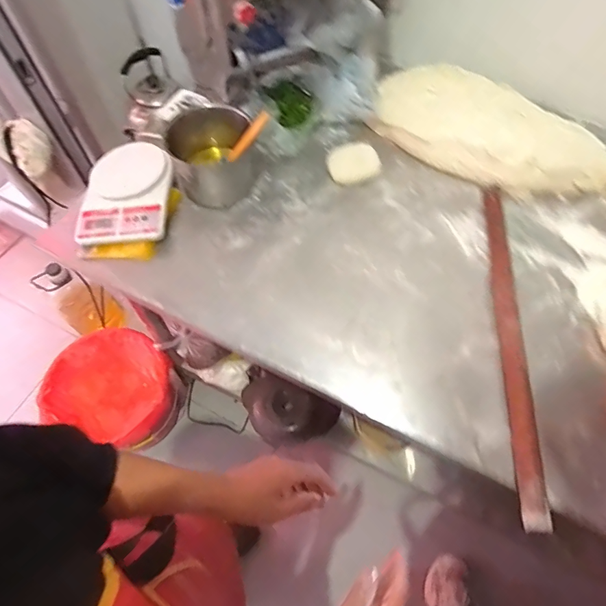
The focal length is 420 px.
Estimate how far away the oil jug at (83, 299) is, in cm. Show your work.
Opposite edges: (49, 263), (109, 328)
True size ≈ 29.0 cm
Apparent size = √((109 - 49)² + (328 - 263)²) = 88 px
Depth = focal length · true size / apparent size = 420 · 29.0 / 88 = 138.4 cm
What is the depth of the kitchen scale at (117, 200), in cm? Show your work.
Opposite edges: (128, 143), (127, 242)
True size ≈ 17.9 cm
Apparent size = √((128 - 127)² + (242 - 143)²) = 99 px
Depth = focal length · true size / apparent size = 420 · 17.9 / 99 = 75.9 cm
